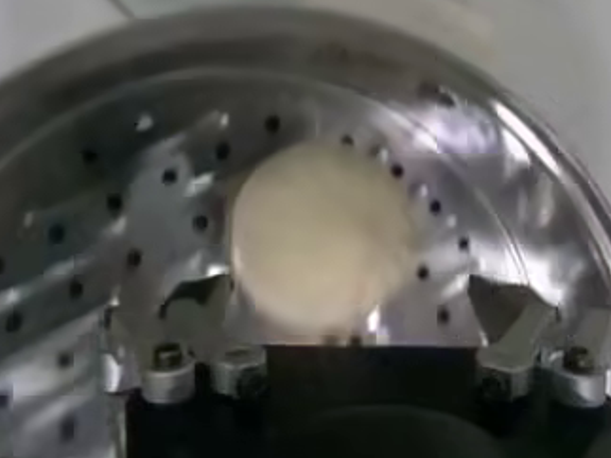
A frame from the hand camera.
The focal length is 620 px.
Is the cream-white dough bun at (x=320, y=235)'s width under 4.3 cm?
Answer:
No.
Estimate how far from the lens the round perforated steel steamer basket at (x=53, y=264) is. Reply in plain English.
Answer:
By my estimate, the round perforated steel steamer basket at (x=53, y=264) is 24.5 cm from the camera.
